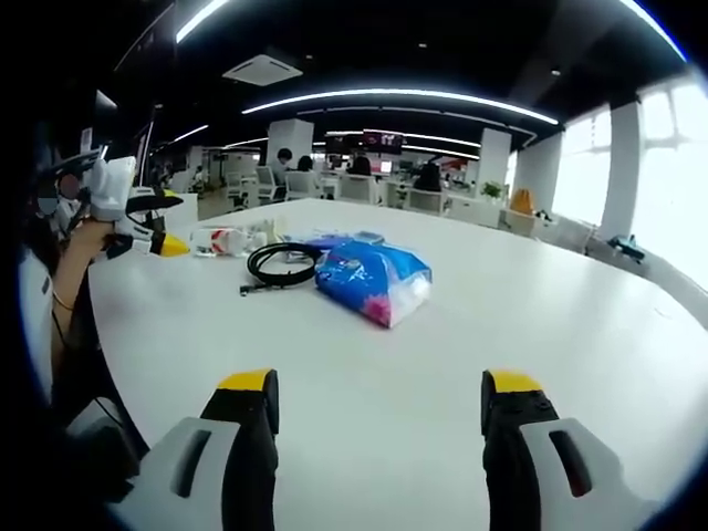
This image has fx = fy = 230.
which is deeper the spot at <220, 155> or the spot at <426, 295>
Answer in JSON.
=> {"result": "spot at <220, 155>"}
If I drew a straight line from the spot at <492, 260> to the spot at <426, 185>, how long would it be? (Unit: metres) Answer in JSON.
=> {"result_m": 3.08}
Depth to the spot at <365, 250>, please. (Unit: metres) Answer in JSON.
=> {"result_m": 0.32}
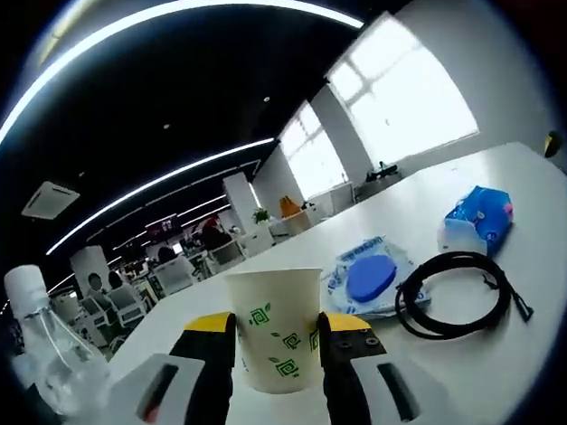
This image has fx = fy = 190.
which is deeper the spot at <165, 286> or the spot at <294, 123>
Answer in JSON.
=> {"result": "spot at <294, 123>"}
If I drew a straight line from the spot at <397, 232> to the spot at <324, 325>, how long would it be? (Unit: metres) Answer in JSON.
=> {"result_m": 0.37}
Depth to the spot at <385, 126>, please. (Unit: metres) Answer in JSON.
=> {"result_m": 2.23}
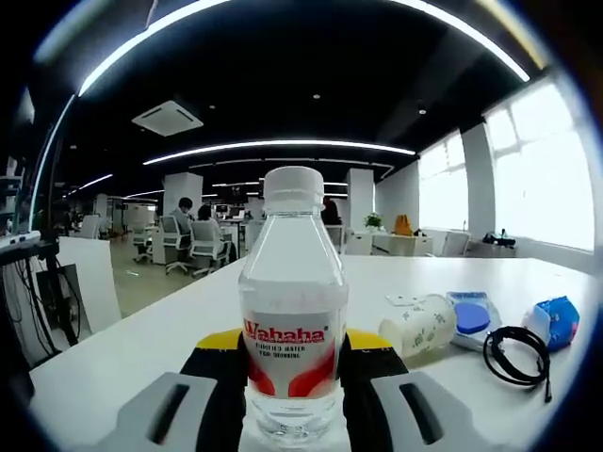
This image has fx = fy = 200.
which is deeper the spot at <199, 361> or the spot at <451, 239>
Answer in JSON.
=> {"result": "spot at <451, 239>"}
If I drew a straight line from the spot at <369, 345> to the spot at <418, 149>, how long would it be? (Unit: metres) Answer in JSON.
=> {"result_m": 5.48}
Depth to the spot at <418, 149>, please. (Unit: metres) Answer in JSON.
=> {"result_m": 4.02}
